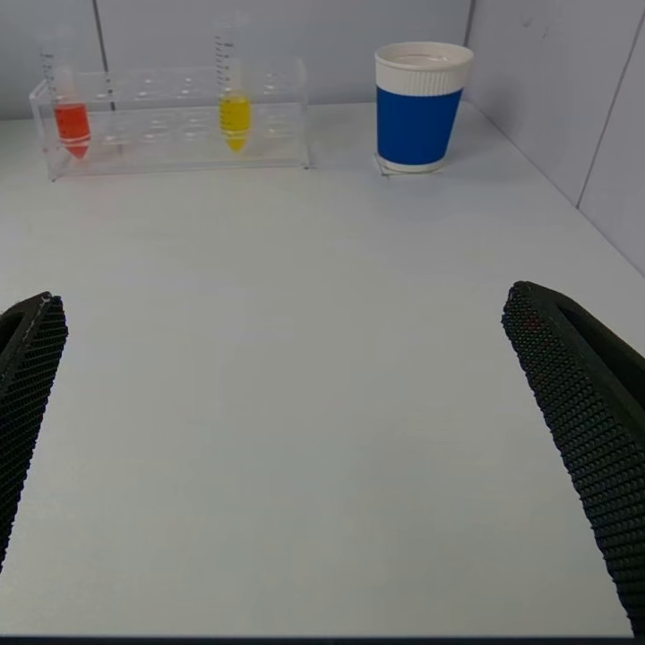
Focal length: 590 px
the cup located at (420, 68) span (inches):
4
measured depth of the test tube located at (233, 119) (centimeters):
50
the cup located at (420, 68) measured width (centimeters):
6
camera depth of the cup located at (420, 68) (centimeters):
44
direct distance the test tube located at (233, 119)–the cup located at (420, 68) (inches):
6
